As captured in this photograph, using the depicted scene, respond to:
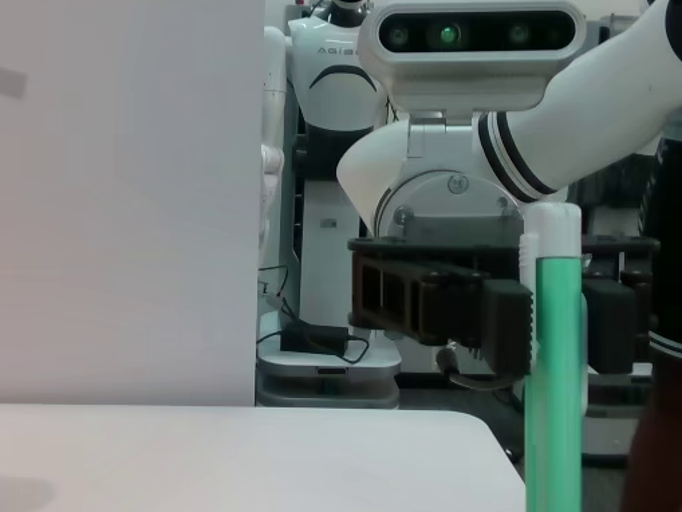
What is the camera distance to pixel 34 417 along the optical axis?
25.65 inches

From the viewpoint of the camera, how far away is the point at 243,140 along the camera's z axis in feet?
2.206

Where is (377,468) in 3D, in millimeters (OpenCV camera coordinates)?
(26, 153, 592)

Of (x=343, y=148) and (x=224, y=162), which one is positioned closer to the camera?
(x=224, y=162)

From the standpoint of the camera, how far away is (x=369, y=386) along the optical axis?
7.762 ft

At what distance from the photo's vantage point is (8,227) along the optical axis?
66.3cm

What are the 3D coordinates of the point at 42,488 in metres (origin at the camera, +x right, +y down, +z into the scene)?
(-0.196, 0.153, 0.542)

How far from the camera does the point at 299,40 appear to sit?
7.085ft

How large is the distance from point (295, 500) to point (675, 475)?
91.6 centimetres

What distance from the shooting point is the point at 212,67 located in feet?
2.156

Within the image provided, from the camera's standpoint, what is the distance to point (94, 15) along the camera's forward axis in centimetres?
63.9

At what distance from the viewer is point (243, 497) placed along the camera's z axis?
0.540 meters

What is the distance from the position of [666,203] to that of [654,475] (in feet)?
1.377

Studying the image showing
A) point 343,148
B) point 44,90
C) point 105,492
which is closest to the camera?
point 105,492

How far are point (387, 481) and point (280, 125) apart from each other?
180.8 cm

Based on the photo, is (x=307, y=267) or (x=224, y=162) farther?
(x=307, y=267)

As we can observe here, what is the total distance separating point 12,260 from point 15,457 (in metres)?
0.168
